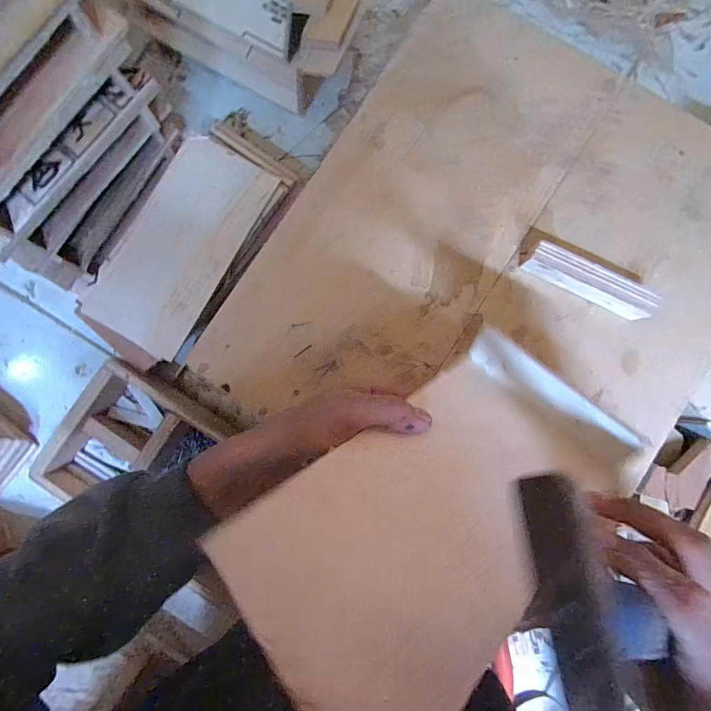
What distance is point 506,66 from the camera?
418mm

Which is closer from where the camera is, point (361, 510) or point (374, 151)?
point (361, 510)

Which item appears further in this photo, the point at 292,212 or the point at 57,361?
the point at 57,361

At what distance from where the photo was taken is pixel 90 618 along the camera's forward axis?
260 millimetres

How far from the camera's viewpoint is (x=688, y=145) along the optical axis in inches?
16.00

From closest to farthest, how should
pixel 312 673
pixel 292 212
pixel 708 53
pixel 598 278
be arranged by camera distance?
pixel 312 673
pixel 598 278
pixel 292 212
pixel 708 53

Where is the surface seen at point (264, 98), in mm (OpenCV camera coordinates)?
(-126, -356, 558)

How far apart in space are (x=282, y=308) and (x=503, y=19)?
0.39 metres

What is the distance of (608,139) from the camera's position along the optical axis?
0.41 metres

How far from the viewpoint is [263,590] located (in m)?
0.18

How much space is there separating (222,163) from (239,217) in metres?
0.07

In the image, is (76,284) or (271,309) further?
(76,284)

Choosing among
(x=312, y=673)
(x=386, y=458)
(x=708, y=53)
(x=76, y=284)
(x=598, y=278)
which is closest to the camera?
(x=312, y=673)

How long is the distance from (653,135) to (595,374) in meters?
0.25

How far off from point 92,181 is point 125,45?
139 millimetres

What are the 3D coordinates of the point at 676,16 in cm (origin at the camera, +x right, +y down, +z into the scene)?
(45.2, -47.8, 56.8)

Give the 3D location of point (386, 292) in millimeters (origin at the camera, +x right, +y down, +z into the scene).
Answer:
(31, -63, 403)

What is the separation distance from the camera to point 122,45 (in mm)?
386

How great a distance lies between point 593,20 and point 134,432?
2.756 feet

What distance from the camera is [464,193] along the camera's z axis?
0.41 m

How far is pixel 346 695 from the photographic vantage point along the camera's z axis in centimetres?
15.8

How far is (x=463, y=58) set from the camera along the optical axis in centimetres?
41.9

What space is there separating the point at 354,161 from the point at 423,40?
153 mm
